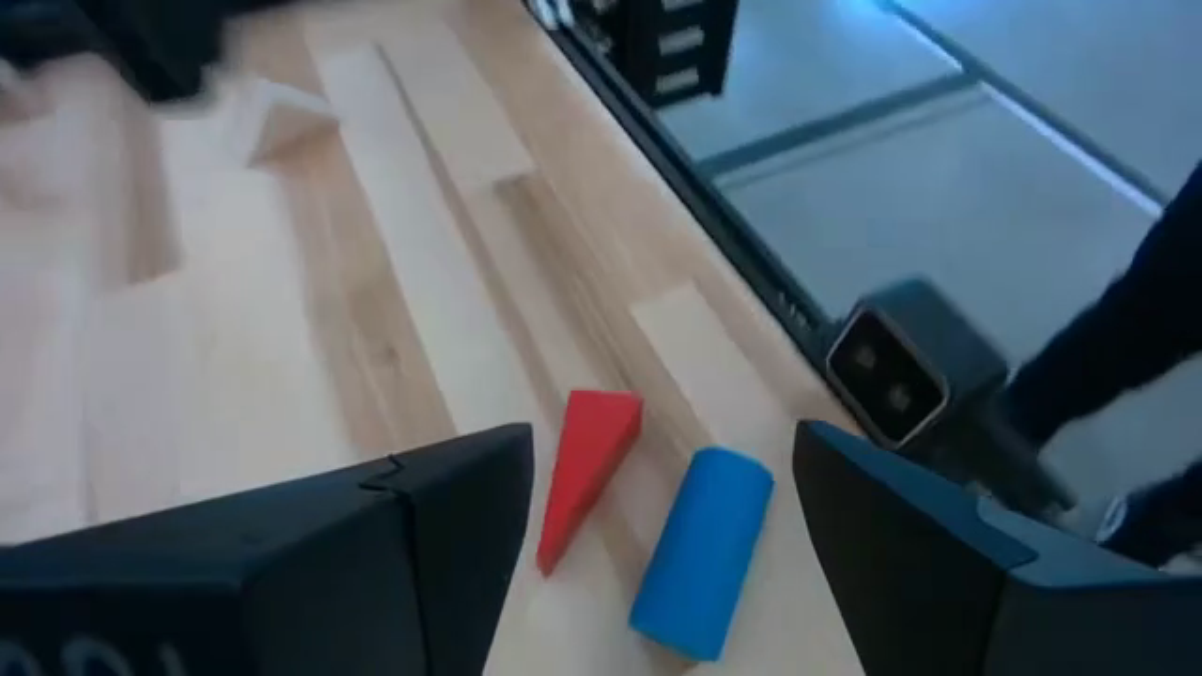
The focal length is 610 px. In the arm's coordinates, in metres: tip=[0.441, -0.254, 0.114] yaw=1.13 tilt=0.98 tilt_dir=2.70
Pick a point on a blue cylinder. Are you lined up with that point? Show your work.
Blue cylinder: at (701, 551)
Spot straight below the gripper: (643, 590)
Offset right in the image ≈ 0.019 m
Offset up in the image ≈ 0.009 m
Image right, in the arm's axes = (cos(yaw), sin(yaw)) = (cos(1.13), sin(1.13)) = (0.427, 0.904)
Image up, in the arm's axes = (-sin(yaw), cos(yaw)) = (-0.904, 0.427)
Move = offset right · image right + offset up · image up = 0.019 · (0.427, 0.904) + 0.009 · (-0.904, 0.427) = (0.000, 0.021) m
New position = tip + move = (0.441, -0.254) + (0.000, 0.021) = (0.441, -0.233) m
Distance to move = √(0.000² + 0.021²) = 0.021 m
Lined up (within 0.02 m)? 0.021 ≥ 0.02, so no
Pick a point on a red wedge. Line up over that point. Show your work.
Red wedge: at (585, 468)
Spot straight below the gripper: (643, 590)
Offset right in the image ≈ -0.018 m
Offset up in the image ≈ 0.036 m
Image right, in the arm's axes = (cos(yaw), sin(yaw)) = (cos(1.13), sin(1.13)) = (0.427, 0.904)
Image up, in the arm's axes = (-sin(yaw), cos(yaw)) = (-0.904, 0.427)
Move = offset right · image right + offset up · image up = -0.018 · (0.427, 0.904) + 0.036 · (-0.904, 0.427) = (-0.040, -0.001) m
New position = tip + move = (0.441, -0.254) + (-0.040, -0.001) = (0.401, -0.255) m
Distance to move = √((-0.040)² + (-0.001)²) = 0.040 m
Lined up before moving (within 0.02 m)? 0.040 ≥ 0.02, so no
